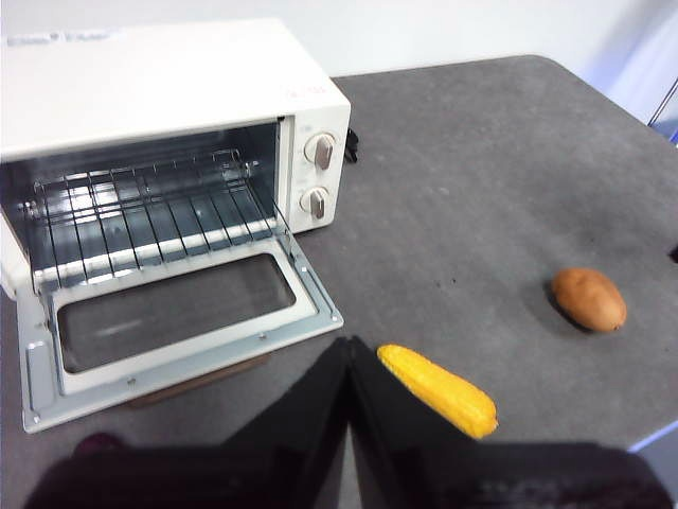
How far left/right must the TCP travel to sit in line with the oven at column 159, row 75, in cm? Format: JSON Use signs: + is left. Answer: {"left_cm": 18.4}
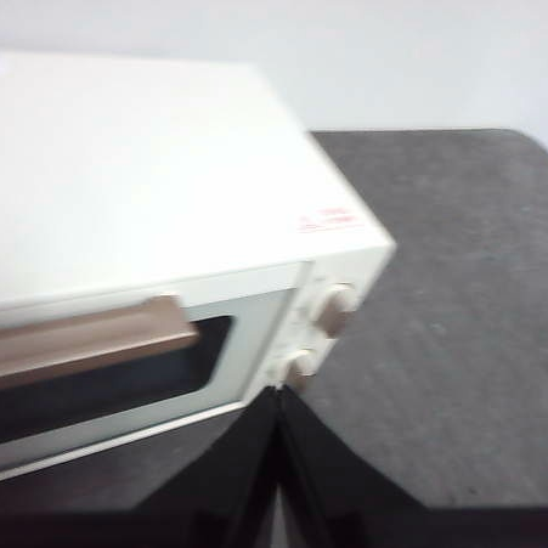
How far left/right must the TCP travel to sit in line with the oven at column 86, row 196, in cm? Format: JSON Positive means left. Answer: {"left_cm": 10.1}
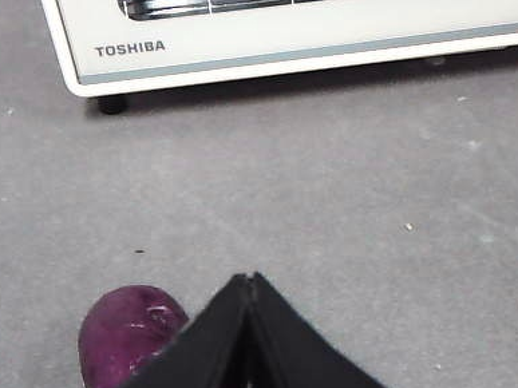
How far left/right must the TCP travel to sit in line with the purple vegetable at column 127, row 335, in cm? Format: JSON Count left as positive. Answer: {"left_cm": 4.2}
